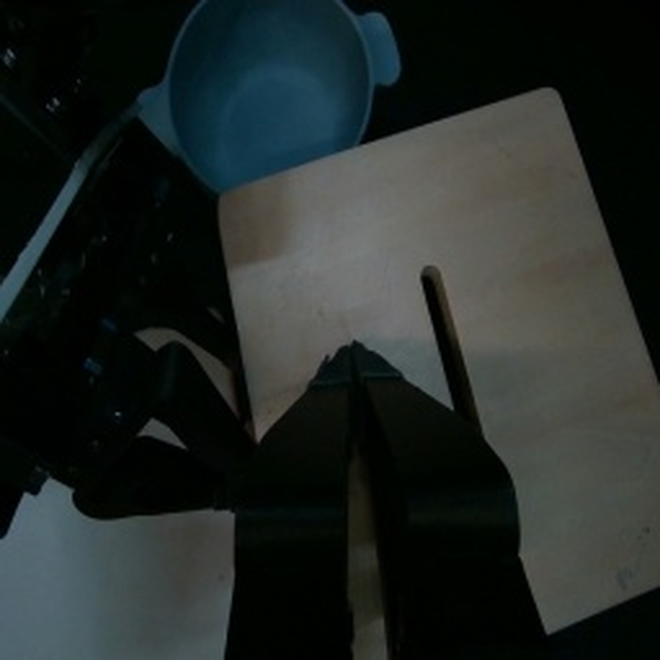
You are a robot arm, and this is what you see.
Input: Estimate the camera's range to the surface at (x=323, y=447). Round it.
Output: 9 cm
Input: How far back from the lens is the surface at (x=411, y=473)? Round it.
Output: 8 cm
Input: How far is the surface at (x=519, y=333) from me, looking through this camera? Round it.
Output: 15 cm
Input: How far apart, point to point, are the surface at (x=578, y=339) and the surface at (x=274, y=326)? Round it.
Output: 12 cm
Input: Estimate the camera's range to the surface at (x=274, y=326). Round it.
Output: 15 cm
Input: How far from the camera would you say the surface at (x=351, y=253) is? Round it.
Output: 16 cm
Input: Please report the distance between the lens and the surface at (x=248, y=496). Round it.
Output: 7 cm
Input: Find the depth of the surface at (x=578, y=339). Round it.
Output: 15 cm
